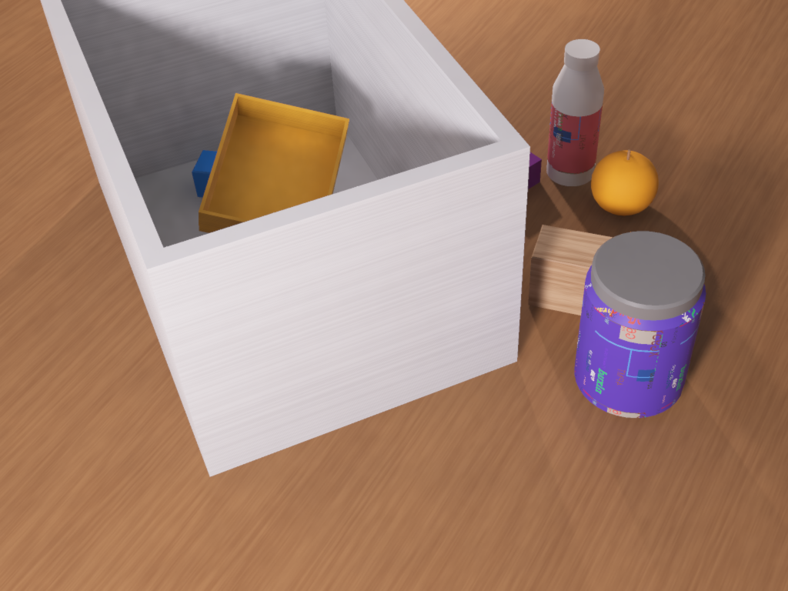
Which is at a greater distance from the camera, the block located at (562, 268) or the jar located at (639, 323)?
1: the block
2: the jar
1
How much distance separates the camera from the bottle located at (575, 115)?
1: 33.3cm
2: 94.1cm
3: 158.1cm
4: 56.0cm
2
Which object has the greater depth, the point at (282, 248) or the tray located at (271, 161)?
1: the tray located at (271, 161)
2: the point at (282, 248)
1
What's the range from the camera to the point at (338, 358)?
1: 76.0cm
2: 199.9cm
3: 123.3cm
1
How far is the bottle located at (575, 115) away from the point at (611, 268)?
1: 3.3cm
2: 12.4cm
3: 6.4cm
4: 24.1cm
4
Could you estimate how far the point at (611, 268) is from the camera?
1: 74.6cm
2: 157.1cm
1
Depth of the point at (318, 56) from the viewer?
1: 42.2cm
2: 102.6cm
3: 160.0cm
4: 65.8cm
2
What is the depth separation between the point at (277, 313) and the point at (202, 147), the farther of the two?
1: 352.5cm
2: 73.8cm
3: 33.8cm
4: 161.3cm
3
